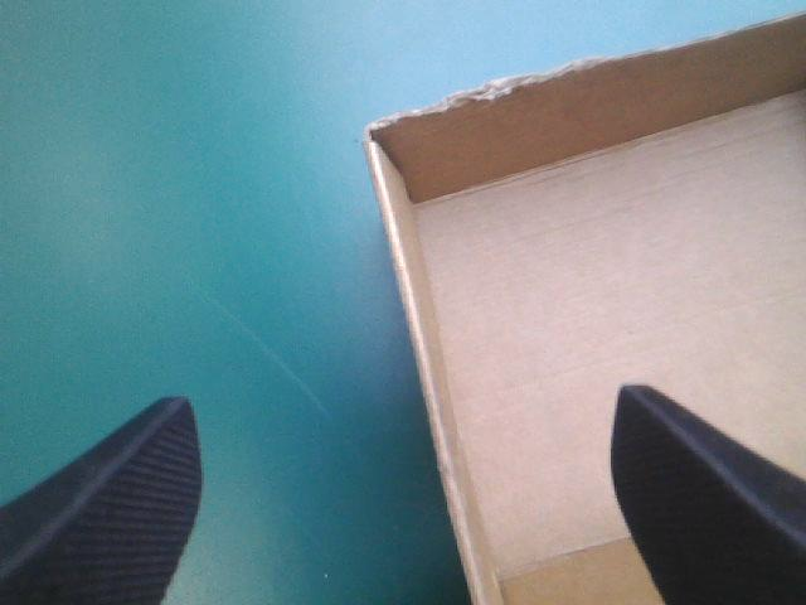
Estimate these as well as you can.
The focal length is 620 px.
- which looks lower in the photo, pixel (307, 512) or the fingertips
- In the photo, pixel (307, 512) appears lower than the fingertips.
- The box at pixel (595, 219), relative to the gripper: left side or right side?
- It's right for the box at pixel (595, 219).
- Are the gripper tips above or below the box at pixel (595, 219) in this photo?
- The gripper tips appear below the box at pixel (595, 219) in the photo.
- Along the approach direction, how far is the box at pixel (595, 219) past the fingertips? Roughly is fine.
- That'd be 0.19 m.
